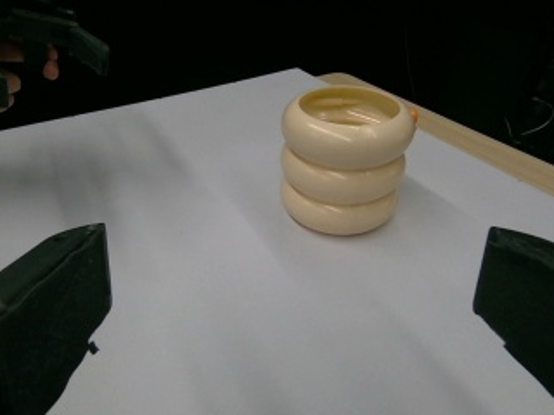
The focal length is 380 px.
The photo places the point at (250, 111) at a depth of 51.7 centimetres.
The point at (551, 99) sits 150.0 centimetres from the camera.
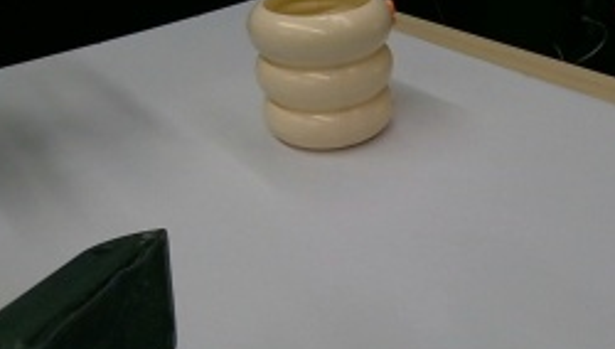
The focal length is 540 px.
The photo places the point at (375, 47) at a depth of 37.3 centimetres.
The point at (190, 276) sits 30.9 centimetres from the camera.
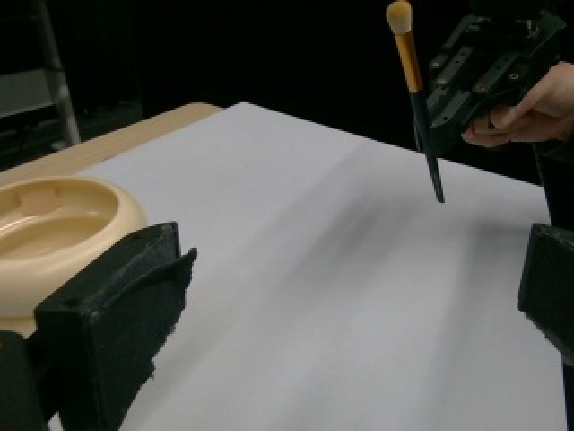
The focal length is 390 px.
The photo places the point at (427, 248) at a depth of 38.2 centimetres.
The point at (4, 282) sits 19.4 centimetres from the camera.
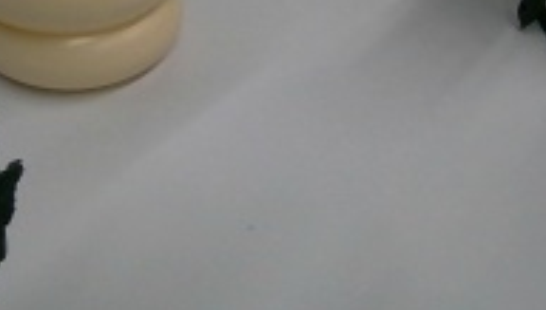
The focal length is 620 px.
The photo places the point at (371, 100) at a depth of 30.6 centimetres.
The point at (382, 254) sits 24.5 centimetres from the camera.
